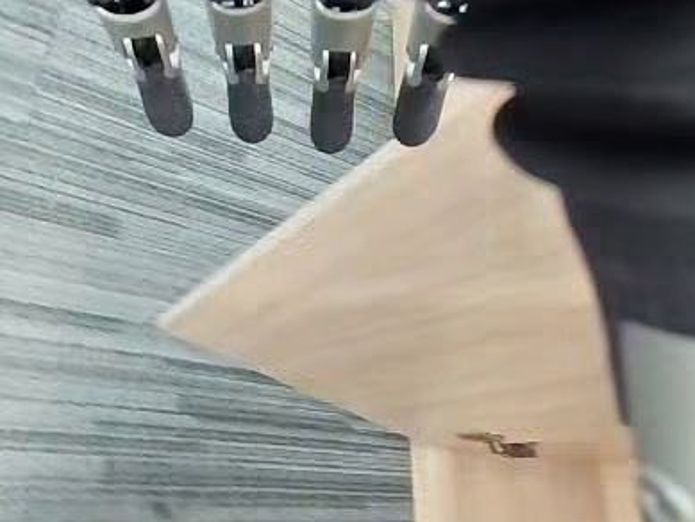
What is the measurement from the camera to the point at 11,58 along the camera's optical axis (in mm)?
652

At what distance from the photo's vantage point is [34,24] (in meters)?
0.69

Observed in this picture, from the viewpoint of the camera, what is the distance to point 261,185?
0.85 m

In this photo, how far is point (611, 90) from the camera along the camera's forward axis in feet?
0.21

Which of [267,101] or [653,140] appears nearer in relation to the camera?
[653,140]

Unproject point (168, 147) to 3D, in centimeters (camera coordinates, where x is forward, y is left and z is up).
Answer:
(76.1, 25.2, 16.0)

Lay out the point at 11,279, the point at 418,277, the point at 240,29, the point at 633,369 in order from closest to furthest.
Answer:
the point at 633,369
the point at 240,29
the point at 418,277
the point at 11,279

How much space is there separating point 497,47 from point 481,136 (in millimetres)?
219

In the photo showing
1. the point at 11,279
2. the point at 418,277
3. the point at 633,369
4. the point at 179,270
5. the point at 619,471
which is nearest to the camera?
the point at 633,369

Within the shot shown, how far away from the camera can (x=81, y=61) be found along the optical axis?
71.4cm

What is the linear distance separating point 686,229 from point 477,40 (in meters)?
0.03

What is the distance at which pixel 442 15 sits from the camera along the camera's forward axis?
9.0 centimetres

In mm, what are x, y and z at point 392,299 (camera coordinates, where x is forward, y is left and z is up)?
(436, -33, -29)

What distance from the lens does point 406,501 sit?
2.747 ft

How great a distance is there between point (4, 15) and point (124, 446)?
558 millimetres

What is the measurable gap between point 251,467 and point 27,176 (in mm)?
448

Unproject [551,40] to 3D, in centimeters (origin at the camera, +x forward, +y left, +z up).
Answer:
(6.5, -2.2, 2.4)

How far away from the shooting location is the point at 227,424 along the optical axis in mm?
688

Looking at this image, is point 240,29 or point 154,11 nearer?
point 154,11

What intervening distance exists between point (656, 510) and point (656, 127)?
0.291 feet

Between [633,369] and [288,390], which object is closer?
[633,369]

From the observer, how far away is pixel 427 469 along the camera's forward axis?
0.85 m

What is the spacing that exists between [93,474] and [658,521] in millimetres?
586
